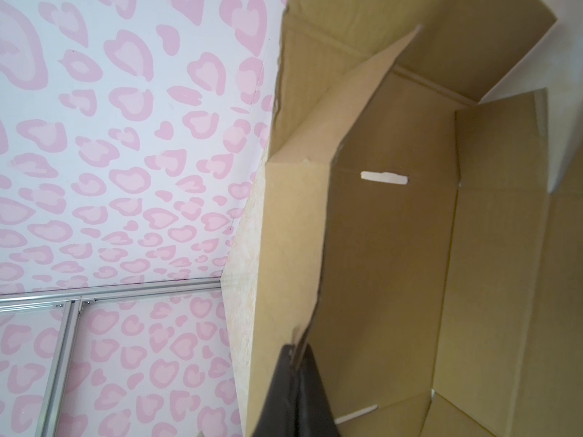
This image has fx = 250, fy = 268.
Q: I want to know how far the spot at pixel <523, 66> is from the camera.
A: 14.7 centimetres, roughly.
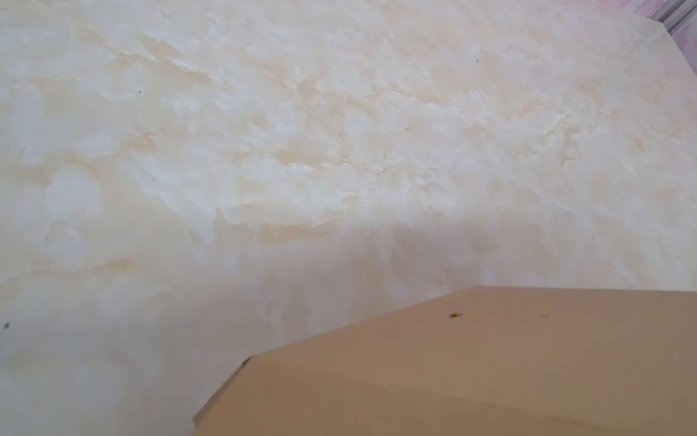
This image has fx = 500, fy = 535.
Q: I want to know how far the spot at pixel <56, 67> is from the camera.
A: 28.7 centimetres, roughly.
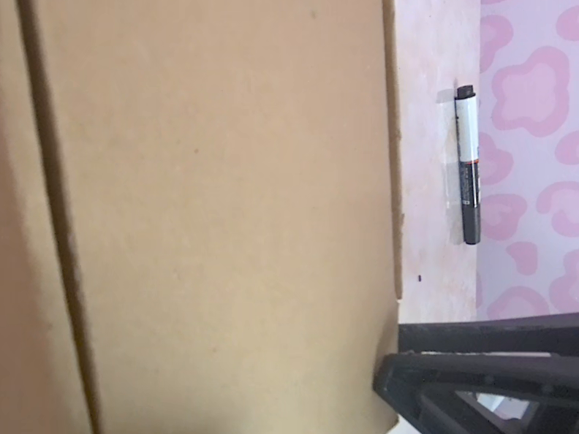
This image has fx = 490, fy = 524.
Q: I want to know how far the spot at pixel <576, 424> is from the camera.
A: 16.6 centimetres, roughly.
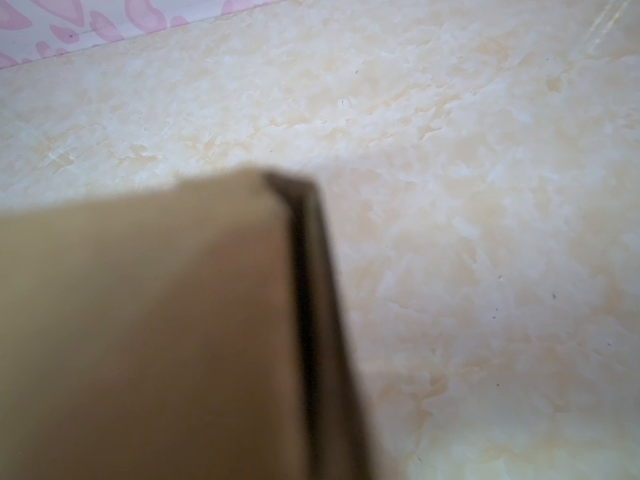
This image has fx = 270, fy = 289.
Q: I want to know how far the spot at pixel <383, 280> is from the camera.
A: 24.0 centimetres, roughly.
